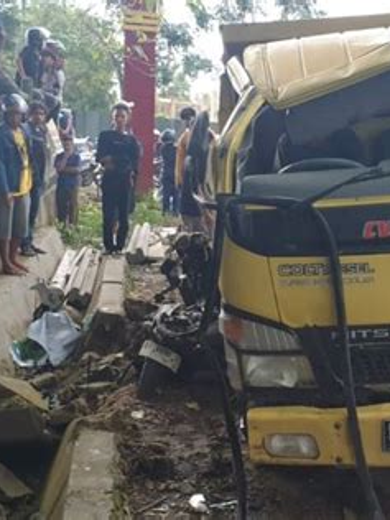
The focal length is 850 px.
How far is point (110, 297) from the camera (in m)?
7.62
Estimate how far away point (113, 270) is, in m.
9.46
